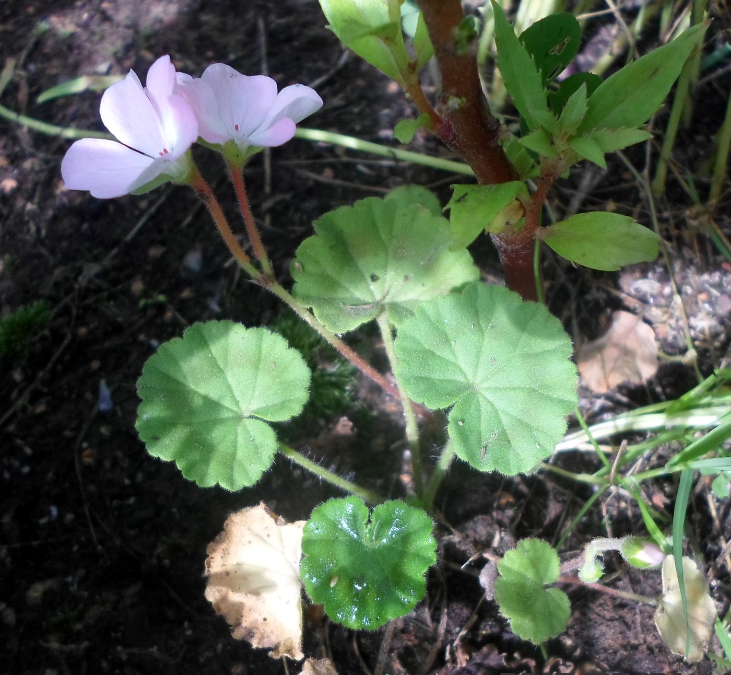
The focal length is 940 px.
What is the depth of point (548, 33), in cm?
18.8
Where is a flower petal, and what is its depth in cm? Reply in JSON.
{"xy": [105, 167], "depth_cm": 18.1}
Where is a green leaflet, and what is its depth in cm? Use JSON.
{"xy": [491, 373], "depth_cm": 19.9}
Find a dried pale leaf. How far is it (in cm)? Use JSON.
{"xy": [258, 579], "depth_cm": 21.4}
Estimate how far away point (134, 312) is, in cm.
26.3
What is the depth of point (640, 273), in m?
0.256
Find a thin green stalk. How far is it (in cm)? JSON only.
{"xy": [405, 405], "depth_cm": 21.6}
